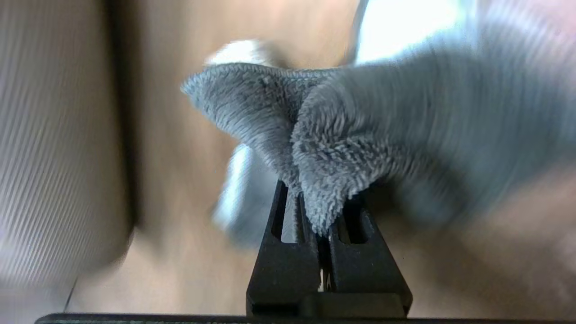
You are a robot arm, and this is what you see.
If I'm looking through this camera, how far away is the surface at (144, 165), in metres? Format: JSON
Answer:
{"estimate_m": 0.31}
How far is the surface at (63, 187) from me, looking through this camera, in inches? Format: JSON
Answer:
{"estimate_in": 10}
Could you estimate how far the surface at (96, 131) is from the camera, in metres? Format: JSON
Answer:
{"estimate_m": 0.25}
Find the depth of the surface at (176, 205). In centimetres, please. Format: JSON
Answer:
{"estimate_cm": 30}
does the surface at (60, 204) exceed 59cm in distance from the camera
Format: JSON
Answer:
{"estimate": false}
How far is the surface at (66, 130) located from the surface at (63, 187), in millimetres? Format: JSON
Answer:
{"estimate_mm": 54}
